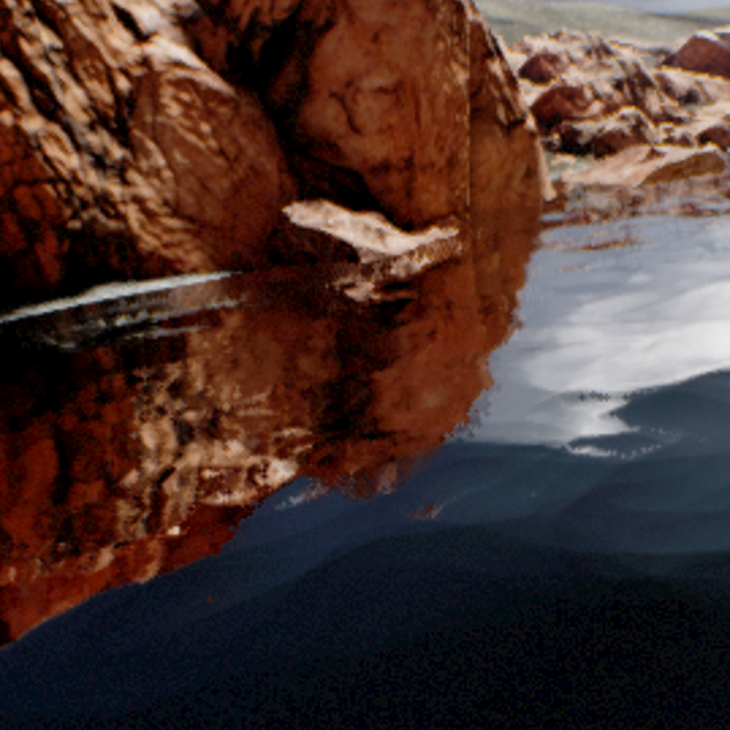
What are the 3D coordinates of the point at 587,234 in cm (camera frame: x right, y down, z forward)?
(1129, -621, 4489)

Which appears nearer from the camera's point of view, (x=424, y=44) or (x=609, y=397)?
(x=609, y=397)

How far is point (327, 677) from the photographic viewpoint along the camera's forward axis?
34.4 ft

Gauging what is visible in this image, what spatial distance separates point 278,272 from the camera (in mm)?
44208

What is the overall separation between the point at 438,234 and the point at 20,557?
37.5m

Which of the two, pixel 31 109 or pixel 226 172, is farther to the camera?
pixel 226 172

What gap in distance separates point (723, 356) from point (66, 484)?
625 inches

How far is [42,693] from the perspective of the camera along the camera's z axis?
35.8 feet

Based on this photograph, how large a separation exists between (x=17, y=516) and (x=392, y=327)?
15292 mm

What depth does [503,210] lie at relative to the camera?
59612 mm

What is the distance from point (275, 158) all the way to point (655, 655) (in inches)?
1666

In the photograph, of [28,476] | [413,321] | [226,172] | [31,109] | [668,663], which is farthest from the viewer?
[226,172]

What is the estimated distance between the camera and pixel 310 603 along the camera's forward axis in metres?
12.3

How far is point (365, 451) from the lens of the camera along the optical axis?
1819cm

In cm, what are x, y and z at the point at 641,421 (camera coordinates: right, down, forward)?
(583, 126, 1796)

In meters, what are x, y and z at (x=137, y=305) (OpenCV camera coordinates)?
(-9.79, -2.25, 39.61)

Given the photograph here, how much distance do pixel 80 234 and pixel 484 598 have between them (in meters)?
36.0

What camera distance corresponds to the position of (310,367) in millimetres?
25663

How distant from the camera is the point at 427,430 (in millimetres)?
19046

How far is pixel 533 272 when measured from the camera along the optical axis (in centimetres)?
3635

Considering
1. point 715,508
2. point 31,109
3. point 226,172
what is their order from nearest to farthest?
point 715,508 < point 31,109 < point 226,172

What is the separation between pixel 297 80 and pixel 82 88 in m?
12.7
